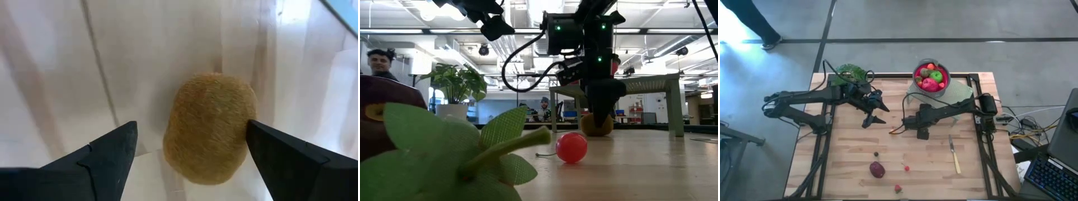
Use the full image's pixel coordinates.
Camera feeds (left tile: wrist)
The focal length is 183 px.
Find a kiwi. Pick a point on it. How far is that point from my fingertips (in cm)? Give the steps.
Where the fingertips would meet: at (195, 130), depth ≈ 10.9 cm
Kiwi: at (209, 128), depth ≈ 10.1 cm
Forward = object depth − fingertip depth = 10.1 − 10.9 = -0.8 cm
Right of the fingertips ≈ 0.6 cm
Down from the fingertips ≈ -0.3 cm
Straight-line distance = √(forward² + right² + down²) = √((-0.8)² + 0.6² + (-0.3)²) = 1.0 cm
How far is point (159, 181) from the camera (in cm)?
14.5
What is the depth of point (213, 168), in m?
0.104
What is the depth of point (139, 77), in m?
0.112
